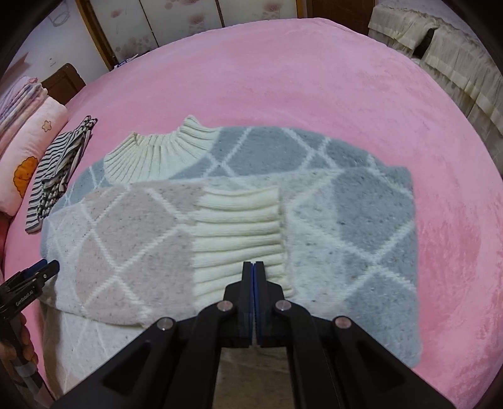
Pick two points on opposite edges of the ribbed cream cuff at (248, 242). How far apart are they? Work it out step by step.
Physical size ≈ 6.1 cm
Edge pixels: (193, 250), (282, 238)
Size in pixels = √((282 - 193)² + (250 - 238)²) = 90 px
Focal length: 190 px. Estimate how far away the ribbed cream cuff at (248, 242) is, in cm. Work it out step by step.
Distance from the camera = focal length · physical size / size in pixels = 190 · 6.1 / 90 = 12.9 cm
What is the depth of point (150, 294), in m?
0.11
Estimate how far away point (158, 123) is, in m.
0.24
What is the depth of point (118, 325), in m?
0.10
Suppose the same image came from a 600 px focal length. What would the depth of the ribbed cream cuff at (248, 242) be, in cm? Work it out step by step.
Distance from the camera = focal length · physical size / size in pixels = 600 · 6.1 / 90 = 40.7 cm
